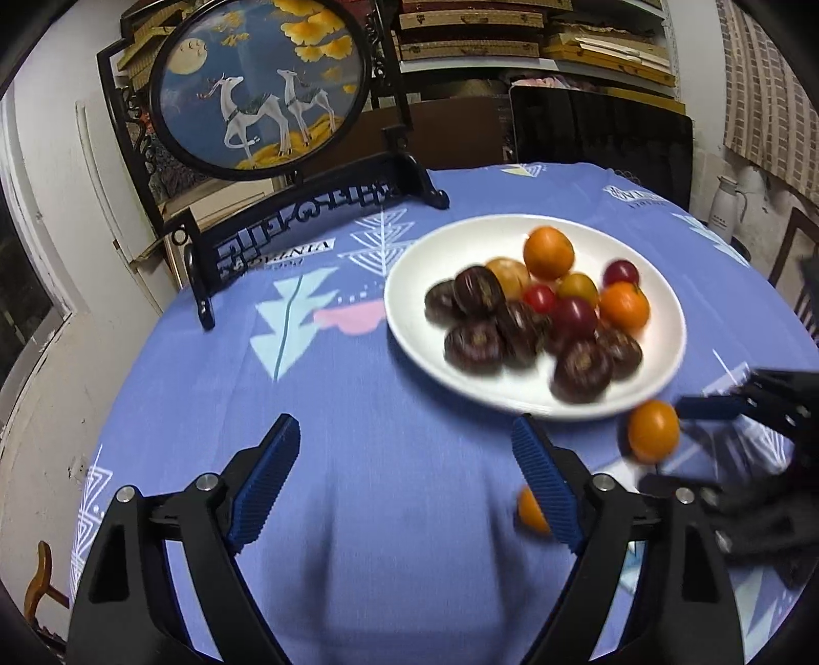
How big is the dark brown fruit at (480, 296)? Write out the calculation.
Real span ≈ 3.6 cm
Opposite edges: (464, 270), (491, 313)
Span in the image = sqrt((491 - 464)^2 + (313 - 270)^2) = 51 px
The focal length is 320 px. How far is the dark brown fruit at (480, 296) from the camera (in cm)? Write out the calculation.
Depth = focal length * real span / span in the image = 320 * 3.6 / 51 = 22.6 cm
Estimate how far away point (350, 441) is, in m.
0.198
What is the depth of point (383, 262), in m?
0.356
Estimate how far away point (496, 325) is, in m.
0.210
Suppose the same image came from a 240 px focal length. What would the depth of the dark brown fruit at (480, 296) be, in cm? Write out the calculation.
Depth = focal length * real span / span in the image = 240 * 3.6 / 51 = 16.9 cm
